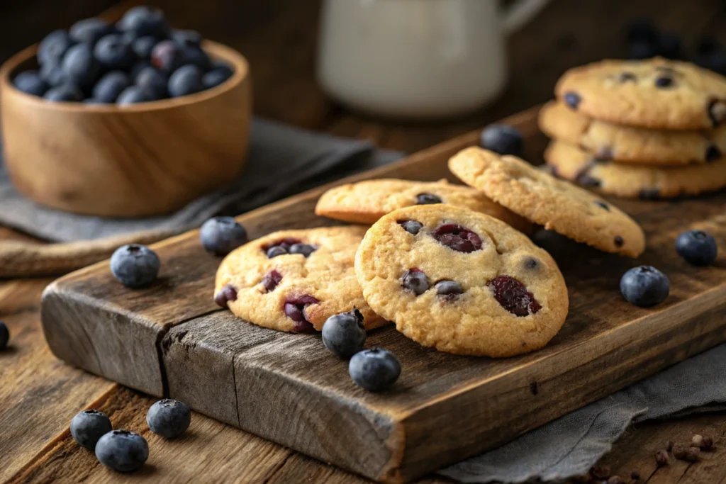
The span of the blueberry near (374, 368) from edge to edge is 1.5 centimeters.
The real-world distance between the golden brown cookie near (461, 281) and the blueberry near (374, 368) is approximately 4.6 centimeters.
Measured along its longest side, the golden brown cookie near (461, 281) is about 6.7 centimeters.
The blueberry near (374, 368) sits 40.8 centimeters from the camera.
